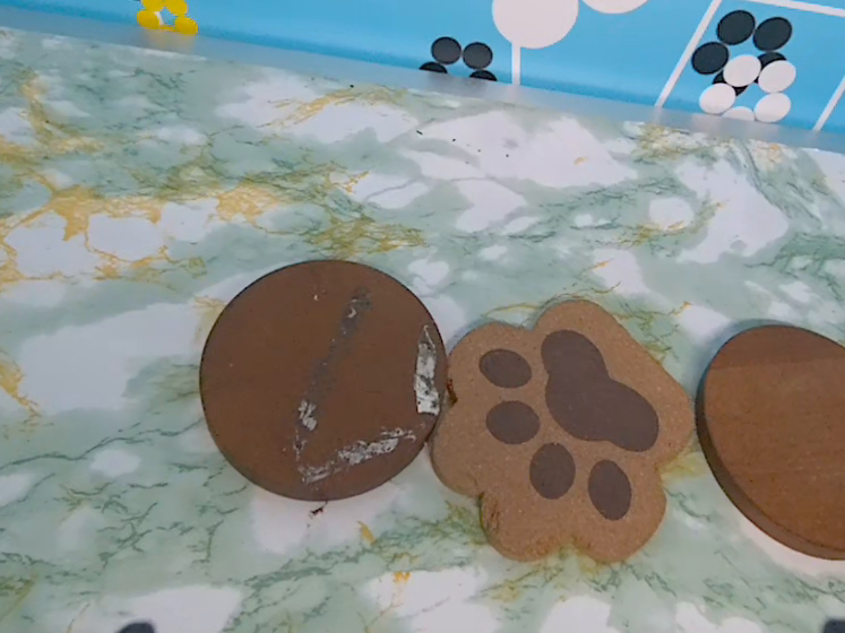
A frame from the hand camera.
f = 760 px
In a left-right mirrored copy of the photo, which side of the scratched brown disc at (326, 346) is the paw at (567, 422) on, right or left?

Left.

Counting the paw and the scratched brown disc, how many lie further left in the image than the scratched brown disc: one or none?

None.

